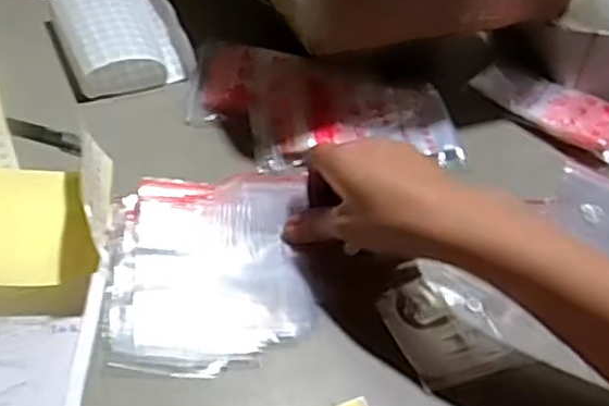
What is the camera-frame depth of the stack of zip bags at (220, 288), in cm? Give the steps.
Edge pixels: (103, 306), (314, 304)
True span across the view ≈ 13.8 cm
Apparent span = √((314 − 103)² + (306 − 304)²) = 211 px
Focal length ≈ 710 px
Distance = focal length × true span / apparent span = 710 × 13.8 / 211 = 46.4 cm
